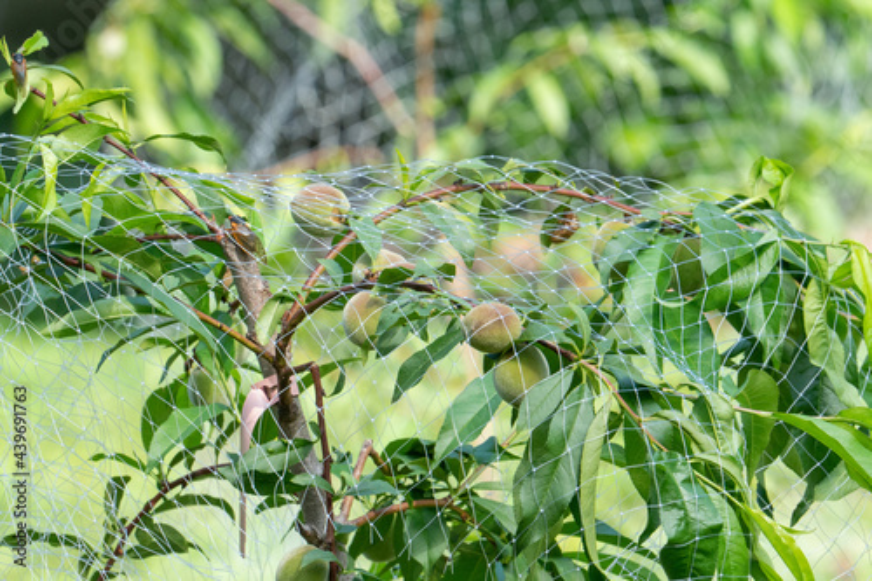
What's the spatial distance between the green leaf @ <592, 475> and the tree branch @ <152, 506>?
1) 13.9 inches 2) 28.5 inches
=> 1) 13.9 inches
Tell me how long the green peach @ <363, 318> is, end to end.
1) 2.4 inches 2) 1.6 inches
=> 2) 1.6 inches
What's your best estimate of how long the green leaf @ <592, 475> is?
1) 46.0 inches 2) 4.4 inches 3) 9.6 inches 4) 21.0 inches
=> 2) 4.4 inches
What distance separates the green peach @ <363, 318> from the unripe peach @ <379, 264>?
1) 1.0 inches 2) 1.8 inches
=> 2) 1.8 inches
